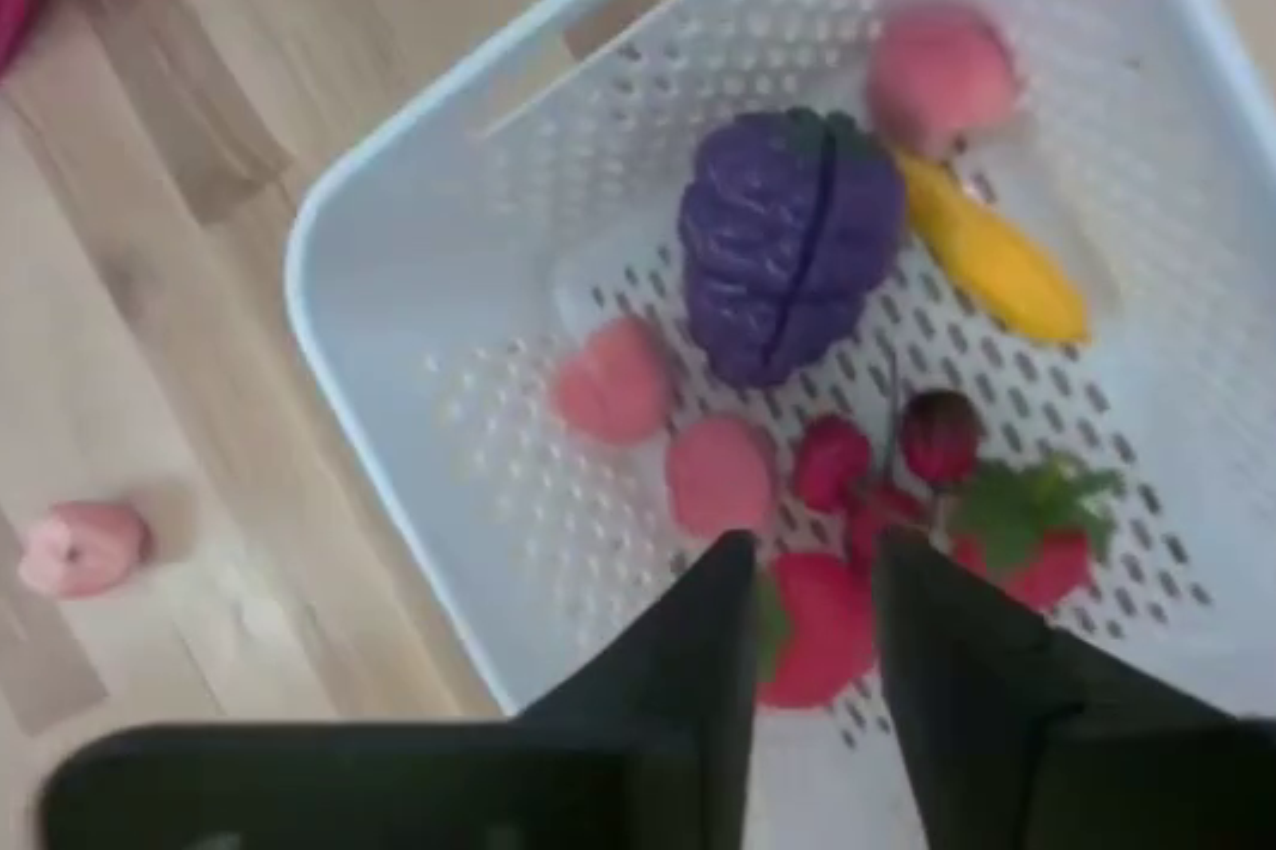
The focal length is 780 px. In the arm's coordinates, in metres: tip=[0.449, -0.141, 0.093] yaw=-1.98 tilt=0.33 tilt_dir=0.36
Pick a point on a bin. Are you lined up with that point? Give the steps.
Bin: at (453, 132)
Going straight down, the gripper lands at: (866, 453)
Gap right in the image ≈ -0.066 m
Gap up in the image ≈ 0.065 m
Image right, in the arm's axes = (cos(yaw), sin(yaw)) = (cos(-1.98), sin(-1.98)) = (-0.398, -0.917)
Image up, in the arm's axes = (-sin(yaw), cos(yaw)) = (0.917, -0.398)
Move = gap right * image right + gap up * image up = -0.066 * (-0.398, -0.917) + 0.065 * (0.917, -0.398) = (0.086, 0.035) m
Target = tip + move = (0.449, -0.141) + (0.086, 0.035) = (0.535, -0.106) m
Length of the move = sqrt(0.086^2 + 0.035^2) = 0.093 m
Lined up (within 0.02 m)? 0.093 >= 0.02, so no
